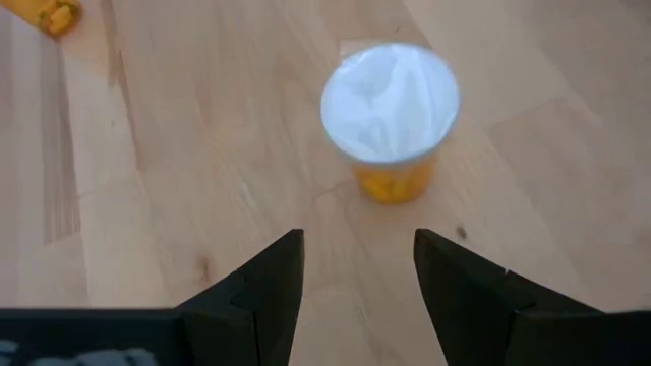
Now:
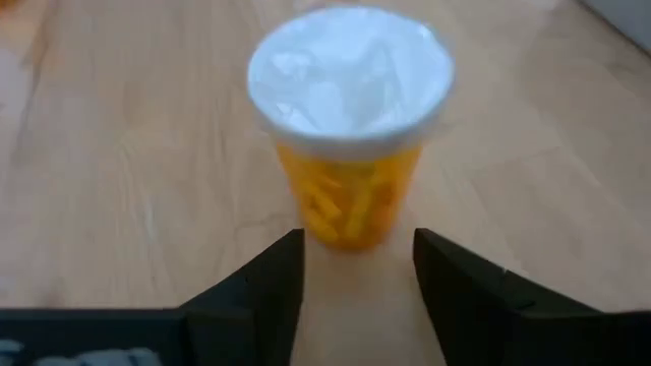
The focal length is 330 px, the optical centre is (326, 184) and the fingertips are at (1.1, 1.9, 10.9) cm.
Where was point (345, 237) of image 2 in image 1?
[393, 196]
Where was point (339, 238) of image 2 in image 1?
[389, 197]
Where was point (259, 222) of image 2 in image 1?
[328, 190]
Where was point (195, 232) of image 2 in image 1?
[284, 203]
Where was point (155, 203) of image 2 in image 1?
[248, 184]
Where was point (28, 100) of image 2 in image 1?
[128, 114]
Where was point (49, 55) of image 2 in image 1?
[127, 71]
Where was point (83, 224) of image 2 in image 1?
[204, 205]
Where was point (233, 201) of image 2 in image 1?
[305, 176]
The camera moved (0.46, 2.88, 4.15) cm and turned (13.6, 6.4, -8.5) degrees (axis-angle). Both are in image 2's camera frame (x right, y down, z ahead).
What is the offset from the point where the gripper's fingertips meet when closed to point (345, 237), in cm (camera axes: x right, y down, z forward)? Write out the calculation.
Match in image 1: (393, 196)
Lens distortion: small
With the camera's turn undone = (393, 196) rotated by (-13.6, -6.4, 8.5) degrees = (349, 283)
Parallax in y = 283 − 237 = 46 px
Pixels from centre = 283 − 184 = 99 px
Depth = (focal length × move down − pixels from centre × move ahead) ÷ parallax = (330 × 2.88 − 99 × 4.15) ÷ 46 = (950.4 − 410.85) ÷ 46 = 539.55 ÷ 46 = 11.7 cm
Right of the camera = (x − centre x) × depth ÷ focal length = (345 − 326) × 11.7 ÷ 330 = 0.7 cm
Down from the camera = (y − centre y) × depth ÷ focal length = (237 − 184) × 11.7 ÷ 330 = 1.9 cm
Offset = (right, down, depth) − fingertips = (0.7, 1.9, 11.7) − (1.1, 1.9, 10.9) = (-0.4, 0.0, 0.8) cm
Is that point where the fingertips would close? maybe
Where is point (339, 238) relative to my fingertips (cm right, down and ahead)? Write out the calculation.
Match in image 1: (389, 197)
Lens distortion: small
With the camera's turn undone = (389, 197) rotated by (-13.6, -6.4, 8.5) degrees = (345, 284)
Parallax in y = 284 − 238 = 46 px
Pixels from centre = 284 − 184 = 100 px
Depth = (focal length × move down − pixels from centre × move ahead) ÷ parallax = (330 × 2.88 − 100 × 4.15) ÷ 46 = (950.4 − 415) ÷ 46 = 535.4 ÷ 46 = 11.6 cm
Right of the camera = (x − centre x) × depth ÷ focal length = (339 − 326) × 11.6 ÷ 330 = 0.5 cm
Down from the camera = (y − centre y) × depth ÷ focal length = (238 − 184) × 11.6 ÷ 330 = 1.9 cm
Offset = (right, down, depth) − fingertips = (0.5, 1.9, 11.6) − (1.1, 1.9, 10.9) = (-0.6, 0.0, 0.7) cm
Is that point where the fingertips would close? maybe
